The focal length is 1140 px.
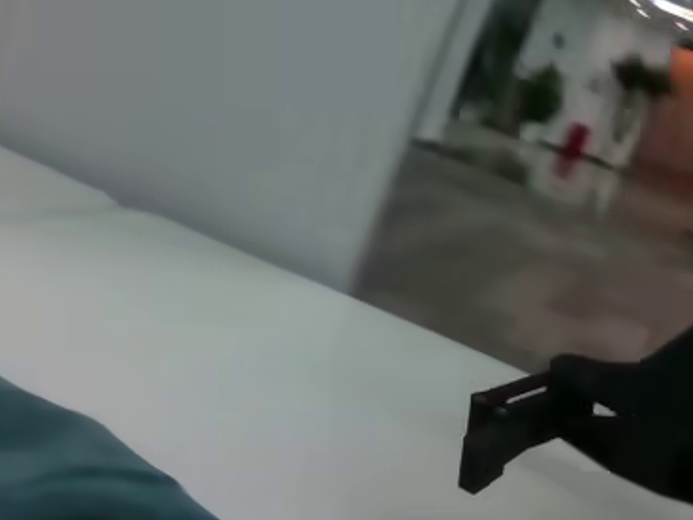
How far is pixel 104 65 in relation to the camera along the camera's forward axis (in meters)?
0.985

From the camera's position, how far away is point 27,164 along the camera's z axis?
0.972m

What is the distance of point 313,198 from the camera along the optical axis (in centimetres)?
94.3

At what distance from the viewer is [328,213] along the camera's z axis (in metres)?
0.941

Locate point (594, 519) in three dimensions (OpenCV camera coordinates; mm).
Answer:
(128, 135, 621)

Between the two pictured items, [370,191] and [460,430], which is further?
[370,191]

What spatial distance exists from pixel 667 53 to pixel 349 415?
4.850m

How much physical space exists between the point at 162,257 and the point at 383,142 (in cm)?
20.8

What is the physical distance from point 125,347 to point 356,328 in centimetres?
23.2

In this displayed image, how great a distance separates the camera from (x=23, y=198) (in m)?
0.860

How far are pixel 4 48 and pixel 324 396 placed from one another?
0.535 m

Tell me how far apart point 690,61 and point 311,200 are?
456.7 cm

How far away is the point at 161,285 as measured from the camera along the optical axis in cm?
75.7

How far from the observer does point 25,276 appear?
682mm

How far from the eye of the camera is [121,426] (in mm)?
524

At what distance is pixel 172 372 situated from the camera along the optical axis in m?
0.613

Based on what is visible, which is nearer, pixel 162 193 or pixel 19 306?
pixel 19 306

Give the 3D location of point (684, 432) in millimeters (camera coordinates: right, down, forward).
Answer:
(129, 66, 457)

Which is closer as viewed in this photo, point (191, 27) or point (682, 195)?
point (191, 27)

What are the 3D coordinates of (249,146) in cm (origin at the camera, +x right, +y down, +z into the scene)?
(-8.1, -9.6, 95.4)

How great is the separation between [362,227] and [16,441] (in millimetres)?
521

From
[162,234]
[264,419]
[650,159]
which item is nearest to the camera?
[264,419]

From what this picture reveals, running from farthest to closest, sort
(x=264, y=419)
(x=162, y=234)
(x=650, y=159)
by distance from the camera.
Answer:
(x=650, y=159) → (x=162, y=234) → (x=264, y=419)
